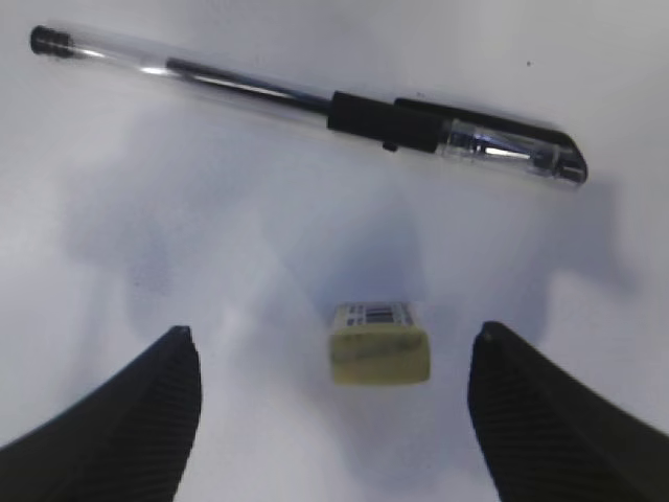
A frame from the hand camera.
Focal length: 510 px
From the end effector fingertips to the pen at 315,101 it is 6.4 cm.
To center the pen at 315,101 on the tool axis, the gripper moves 0.4 cm to the left and 4.8 cm up.
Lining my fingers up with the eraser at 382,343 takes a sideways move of 1.1 cm to the right.
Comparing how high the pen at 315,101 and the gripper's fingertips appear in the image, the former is higher.
